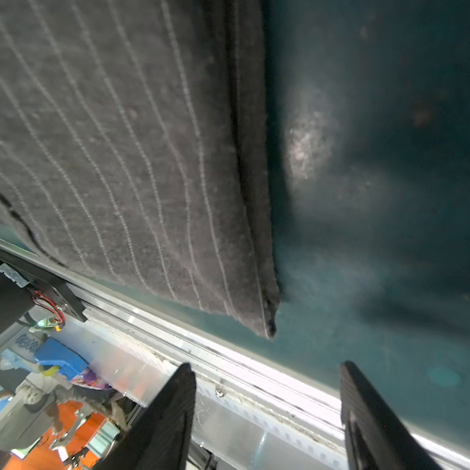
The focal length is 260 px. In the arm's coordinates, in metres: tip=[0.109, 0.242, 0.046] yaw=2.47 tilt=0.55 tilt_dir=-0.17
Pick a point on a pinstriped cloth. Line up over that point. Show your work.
Pinstriped cloth: pixel (96, 106)
Spot straight below the gripper: (293, 299)
Gap right in the picture ≈ -0.050 m
Gap up in the picture ≈ 0.078 m
Picture right, in the arm's axes = (cos(yaw), sin(yaw)) = (cos(2.47), sin(2.47)) = (-0.783, 0.622)
Picture up, in the arm's axes = (-sin(yaw), cos(yaw)) = (-0.622, -0.783)
Move = gap right × picture right + gap up × picture up = -0.050 × (-0.783, 0.622) + 0.078 × (-0.622, -0.783) = (-0.009, -0.092) m
New position = tip + move = (0.109, 0.242) + (-0.009, -0.092) = (0.100, 0.150) m
Distance to move = √((-0.009)² + (-0.092)²) = 0.092 m
Lined up before the move (within 0.02 m)? 0.092 ≥ 0.02, so no
